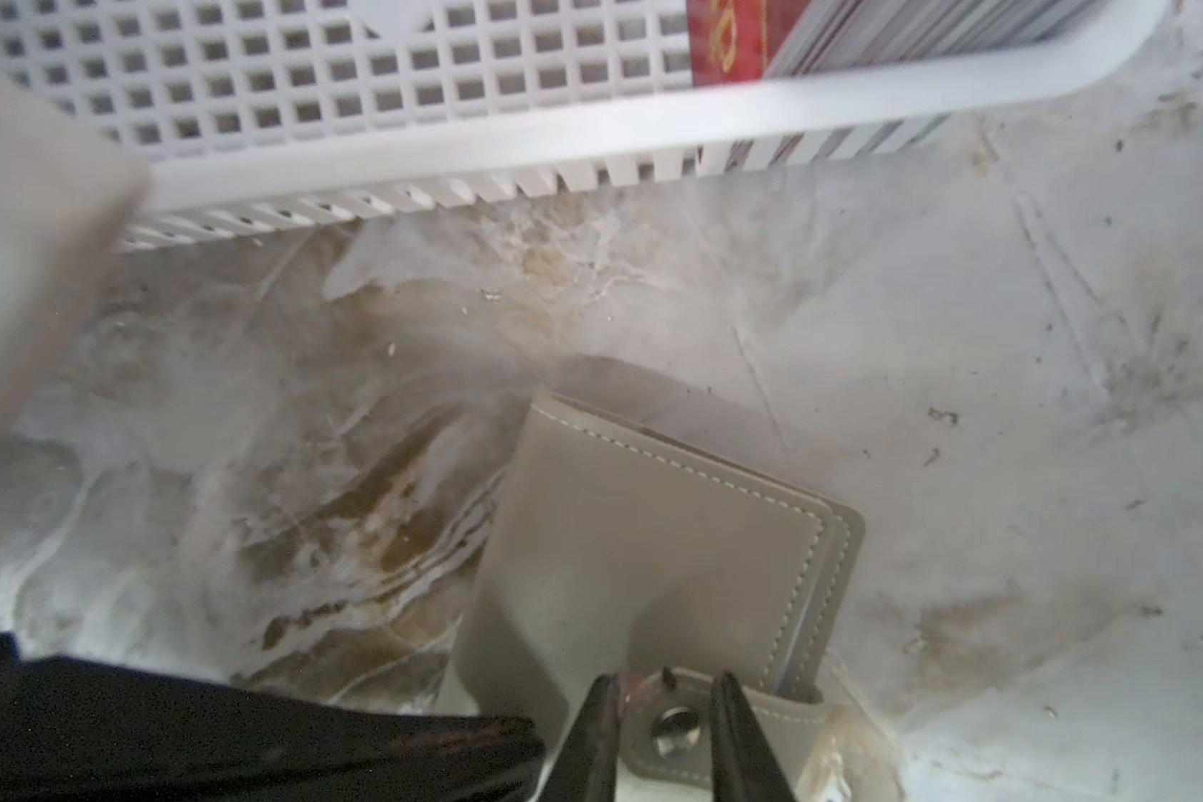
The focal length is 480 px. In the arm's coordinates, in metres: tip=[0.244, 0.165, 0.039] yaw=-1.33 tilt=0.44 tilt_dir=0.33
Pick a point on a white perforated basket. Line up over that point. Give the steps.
White perforated basket: pixel (295, 120)
Spot straight below the gripper: (669, 694)
Error right in the image ≈ -0.091 m
Error up in the image ≈ 0.117 m
Image right, in the arm's axes = (cos(yaw), sin(yaw)) = (cos(-1.33), sin(-1.33)) = (0.238, -0.971)
Image up, in the arm's axes = (-sin(yaw), cos(yaw)) = (0.971, 0.238)
Move = error right × image right + error up × image up = -0.091 × (0.238, -0.971) + 0.117 × (0.971, 0.238) = (0.092, 0.116) m
Goal = tip + move = (0.244, 0.165) + (0.092, 0.116) = (0.336, 0.281) m
Length of the move = √(0.092² + 0.116²) = 0.148 m
Lined up already (within 0.02 m)? 0.148 ≥ 0.02, so no
